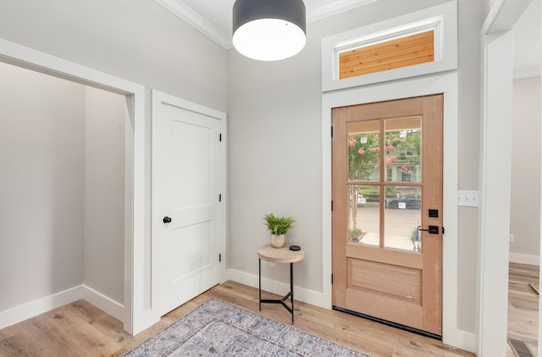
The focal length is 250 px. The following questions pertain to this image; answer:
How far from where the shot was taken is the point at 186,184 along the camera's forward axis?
8.73ft

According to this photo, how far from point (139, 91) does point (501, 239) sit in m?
3.03

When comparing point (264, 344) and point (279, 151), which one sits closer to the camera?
point (264, 344)

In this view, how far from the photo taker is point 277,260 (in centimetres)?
231

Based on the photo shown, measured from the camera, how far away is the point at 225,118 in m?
3.11

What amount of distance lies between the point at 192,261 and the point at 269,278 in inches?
34.8

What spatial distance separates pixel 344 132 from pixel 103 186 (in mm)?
2442

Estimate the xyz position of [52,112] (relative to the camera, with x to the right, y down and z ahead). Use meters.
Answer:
(-2.21, -0.66, 2.52)

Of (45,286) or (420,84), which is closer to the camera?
(420,84)

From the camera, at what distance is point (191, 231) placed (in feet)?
8.94

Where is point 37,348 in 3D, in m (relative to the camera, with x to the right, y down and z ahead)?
(-1.82, 1.33, 1.97)

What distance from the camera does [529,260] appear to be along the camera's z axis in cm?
370

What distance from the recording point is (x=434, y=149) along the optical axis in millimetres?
2038

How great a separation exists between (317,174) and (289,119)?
2.25 feet

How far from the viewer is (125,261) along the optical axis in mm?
2172

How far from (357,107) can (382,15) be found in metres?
0.82

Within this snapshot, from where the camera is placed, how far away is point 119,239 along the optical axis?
231 centimetres

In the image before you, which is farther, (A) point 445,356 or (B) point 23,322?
(B) point 23,322

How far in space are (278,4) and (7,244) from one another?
3004 mm

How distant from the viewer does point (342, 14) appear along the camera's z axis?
2.39m

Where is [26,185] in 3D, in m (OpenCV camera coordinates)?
(-2.32, 0.06, 2.37)
